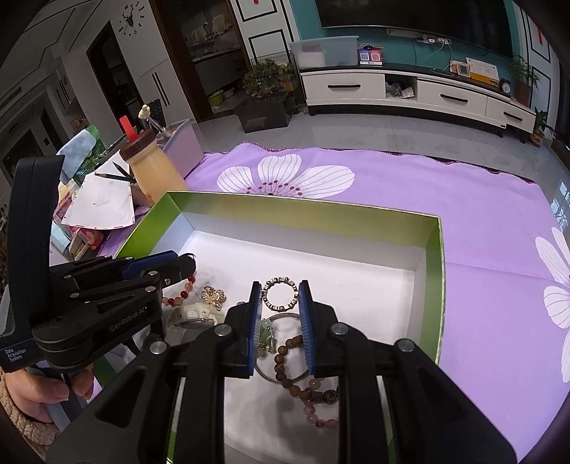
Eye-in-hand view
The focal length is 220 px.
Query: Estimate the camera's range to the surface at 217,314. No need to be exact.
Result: ~168 mm.
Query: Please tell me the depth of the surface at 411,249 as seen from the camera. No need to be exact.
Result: ~156 mm.
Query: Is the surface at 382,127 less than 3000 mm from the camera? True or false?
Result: True.
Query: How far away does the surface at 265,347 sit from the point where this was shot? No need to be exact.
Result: ~164 mm.
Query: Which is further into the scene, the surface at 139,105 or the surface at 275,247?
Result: The surface at 139,105.
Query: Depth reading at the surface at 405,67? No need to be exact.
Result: ~1051 mm.
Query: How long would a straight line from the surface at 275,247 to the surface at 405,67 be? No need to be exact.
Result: ~1702 mm.
